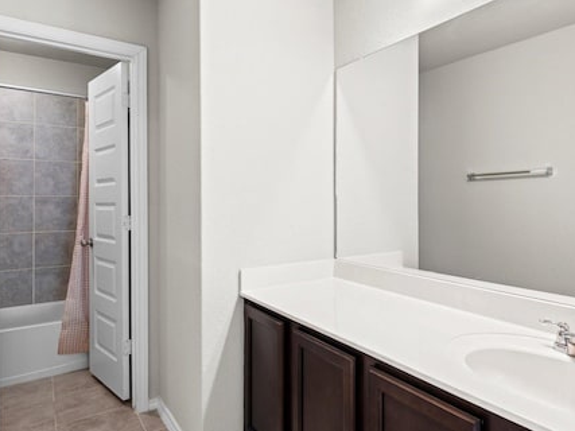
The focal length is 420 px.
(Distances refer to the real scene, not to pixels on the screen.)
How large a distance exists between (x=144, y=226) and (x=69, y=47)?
1.05 metres

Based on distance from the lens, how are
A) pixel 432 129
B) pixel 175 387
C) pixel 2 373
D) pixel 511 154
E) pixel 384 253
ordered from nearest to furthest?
1. pixel 511 154
2. pixel 432 129
3. pixel 384 253
4. pixel 175 387
5. pixel 2 373

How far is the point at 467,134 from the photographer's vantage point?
153 centimetres

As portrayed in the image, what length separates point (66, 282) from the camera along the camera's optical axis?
3.85 meters

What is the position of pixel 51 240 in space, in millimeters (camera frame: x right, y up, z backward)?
(-1979, -208, -3821)

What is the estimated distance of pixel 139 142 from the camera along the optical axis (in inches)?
101

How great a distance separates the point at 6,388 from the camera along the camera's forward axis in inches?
120

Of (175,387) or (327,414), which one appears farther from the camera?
(175,387)

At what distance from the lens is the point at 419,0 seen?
1.71m

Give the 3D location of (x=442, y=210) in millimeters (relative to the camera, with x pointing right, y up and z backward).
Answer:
(628, 19, -1646)

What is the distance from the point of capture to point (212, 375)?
1960 millimetres

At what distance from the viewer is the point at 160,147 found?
254cm

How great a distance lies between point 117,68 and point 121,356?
174cm

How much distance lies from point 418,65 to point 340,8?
26.6 inches

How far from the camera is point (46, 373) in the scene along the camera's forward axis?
3200 millimetres

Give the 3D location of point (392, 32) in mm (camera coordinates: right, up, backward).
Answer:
(481, 832, -1866)

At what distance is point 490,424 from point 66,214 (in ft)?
12.6

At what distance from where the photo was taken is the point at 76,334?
3210 millimetres

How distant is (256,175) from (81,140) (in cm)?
256

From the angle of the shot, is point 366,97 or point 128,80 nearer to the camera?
point 366,97

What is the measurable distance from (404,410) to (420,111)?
1181 millimetres

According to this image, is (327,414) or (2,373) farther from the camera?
(2,373)

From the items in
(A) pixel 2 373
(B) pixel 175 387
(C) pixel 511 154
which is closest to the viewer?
(C) pixel 511 154
